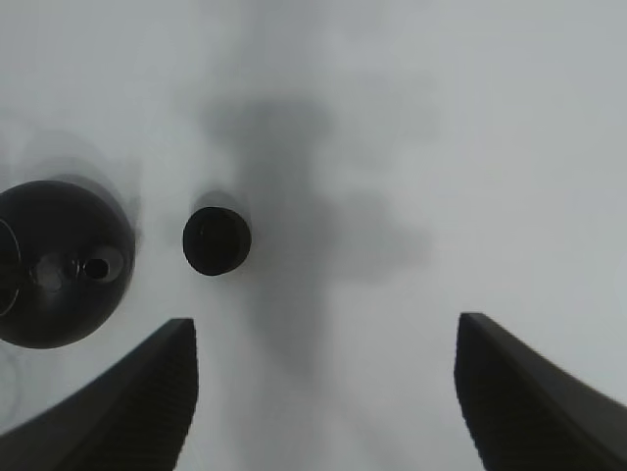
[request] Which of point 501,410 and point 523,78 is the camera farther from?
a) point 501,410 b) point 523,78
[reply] b) point 523,78
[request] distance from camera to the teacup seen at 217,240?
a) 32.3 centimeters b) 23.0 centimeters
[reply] a) 32.3 centimeters
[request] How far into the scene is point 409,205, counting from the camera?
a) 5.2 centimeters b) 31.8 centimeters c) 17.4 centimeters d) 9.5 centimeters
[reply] b) 31.8 centimeters
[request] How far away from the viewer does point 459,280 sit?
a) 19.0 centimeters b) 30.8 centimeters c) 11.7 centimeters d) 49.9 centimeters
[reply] b) 30.8 centimeters
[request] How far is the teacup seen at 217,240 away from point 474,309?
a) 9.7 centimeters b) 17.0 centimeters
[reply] b) 17.0 centimeters
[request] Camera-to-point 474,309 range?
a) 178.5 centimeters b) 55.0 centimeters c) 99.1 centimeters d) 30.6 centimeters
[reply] d) 30.6 centimeters
